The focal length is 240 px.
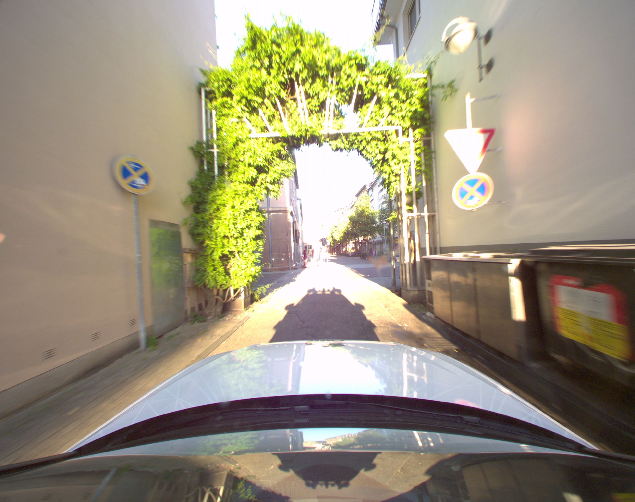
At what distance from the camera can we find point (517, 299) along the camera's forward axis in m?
2.83

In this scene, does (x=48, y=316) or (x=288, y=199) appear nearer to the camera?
(x=48, y=316)

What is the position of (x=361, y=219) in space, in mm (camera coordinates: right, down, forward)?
(7266, -5450, 43056)

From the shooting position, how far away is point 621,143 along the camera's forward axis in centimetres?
242

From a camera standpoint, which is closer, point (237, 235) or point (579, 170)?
point (579, 170)

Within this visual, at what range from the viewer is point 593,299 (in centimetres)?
202

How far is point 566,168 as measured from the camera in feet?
9.77

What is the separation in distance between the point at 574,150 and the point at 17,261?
6303 mm

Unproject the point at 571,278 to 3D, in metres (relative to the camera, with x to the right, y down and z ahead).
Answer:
(2.30, 0.26, 2.19)

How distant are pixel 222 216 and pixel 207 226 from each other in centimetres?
52

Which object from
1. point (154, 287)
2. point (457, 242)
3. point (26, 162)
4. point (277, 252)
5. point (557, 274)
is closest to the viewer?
point (557, 274)

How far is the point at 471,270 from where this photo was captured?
3521mm

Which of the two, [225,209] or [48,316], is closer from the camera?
[48,316]

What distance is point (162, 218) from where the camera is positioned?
467 centimetres

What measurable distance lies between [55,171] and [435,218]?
7095 millimetres

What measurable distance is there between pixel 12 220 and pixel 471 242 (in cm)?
673

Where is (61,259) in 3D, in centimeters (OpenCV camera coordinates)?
(-310, 12, 283)

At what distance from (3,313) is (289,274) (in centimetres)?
1501

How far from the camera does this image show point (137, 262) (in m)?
3.99

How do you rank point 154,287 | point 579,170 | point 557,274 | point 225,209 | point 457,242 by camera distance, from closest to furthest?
point 557,274 < point 579,170 < point 154,287 < point 457,242 < point 225,209

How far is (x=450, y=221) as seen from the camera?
18.7 feet

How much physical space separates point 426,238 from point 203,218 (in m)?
5.82

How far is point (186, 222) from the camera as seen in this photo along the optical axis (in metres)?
5.49
